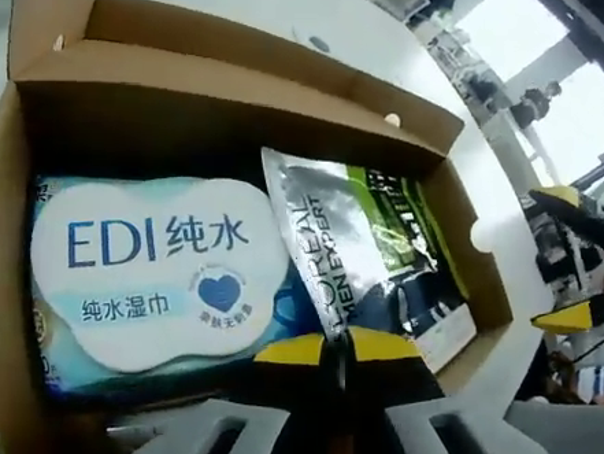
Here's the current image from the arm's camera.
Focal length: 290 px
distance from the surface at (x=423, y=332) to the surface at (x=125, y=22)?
It comes to 31.1 centimeters.
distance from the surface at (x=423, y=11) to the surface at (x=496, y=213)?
It comes to 318.4 centimeters.
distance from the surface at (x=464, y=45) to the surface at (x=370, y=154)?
It comes to 490.5 centimeters.
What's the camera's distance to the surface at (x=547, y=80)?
I'd estimate 305.1 centimeters.
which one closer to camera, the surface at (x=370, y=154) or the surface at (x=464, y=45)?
The surface at (x=370, y=154) is closer.
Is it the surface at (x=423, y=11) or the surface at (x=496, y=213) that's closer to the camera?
The surface at (x=496, y=213) is closer.
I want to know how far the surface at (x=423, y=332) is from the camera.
About 15.4 centimeters from the camera.
